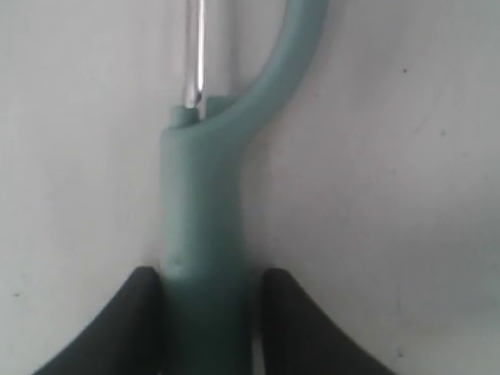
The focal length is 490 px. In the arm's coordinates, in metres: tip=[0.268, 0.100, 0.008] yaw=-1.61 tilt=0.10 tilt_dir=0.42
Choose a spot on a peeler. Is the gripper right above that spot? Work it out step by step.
Peeler: pixel (202, 207)
Going straight down, the gripper lands at: (206, 306)
Gap right in the picture ≈ -0.001 m
Gap up in the picture ≈ 0.029 m
Picture right, in the arm's axes = (cos(yaw), sin(yaw)) = (cos(-1.61), sin(-1.61)) = (-0.039, -0.999)
Picture up, in the arm's axes = (-sin(yaw), cos(yaw)) = (0.999, -0.039)
Move = gap right × picture right + gap up × picture up = -0.001 × (-0.039, -0.999) + 0.029 × (0.999, -0.039) = (0.029, 0.000) m
New position = tip + move = (0.268, 0.100) + (0.029, 0.000) = (0.297, 0.100) m
Length of the move = √(0.029² + 0.000²) = 0.029 m
Lined up (within 0.02 m)? 0.029 ≥ 0.02, so no
